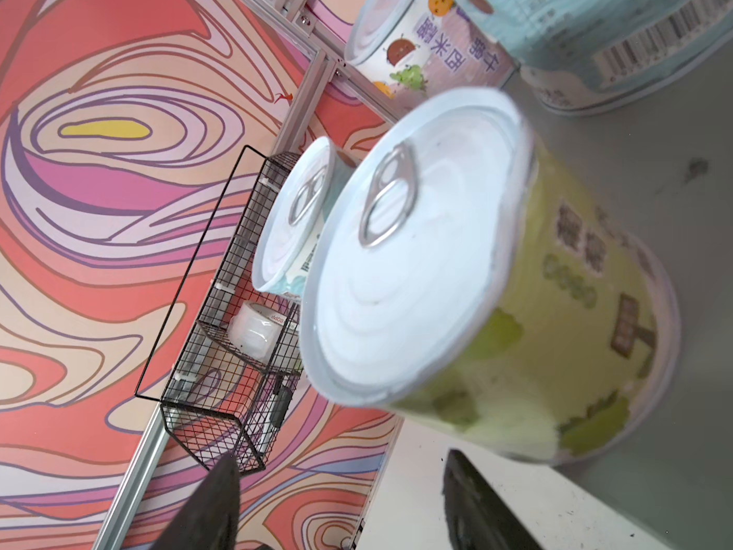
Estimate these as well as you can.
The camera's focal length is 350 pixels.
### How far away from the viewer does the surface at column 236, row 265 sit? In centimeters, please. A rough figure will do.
Close to 49cm.

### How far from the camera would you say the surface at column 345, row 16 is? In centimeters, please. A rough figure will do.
I'd say 50cm.

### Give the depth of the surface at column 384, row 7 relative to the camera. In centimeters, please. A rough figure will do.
The camera is 17cm from the surface at column 384, row 7.

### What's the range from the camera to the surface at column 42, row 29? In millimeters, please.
I'd say 378mm.

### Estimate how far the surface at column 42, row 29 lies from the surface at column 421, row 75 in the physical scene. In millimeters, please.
Looks like 498mm.

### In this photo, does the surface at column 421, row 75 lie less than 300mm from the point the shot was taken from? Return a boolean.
true

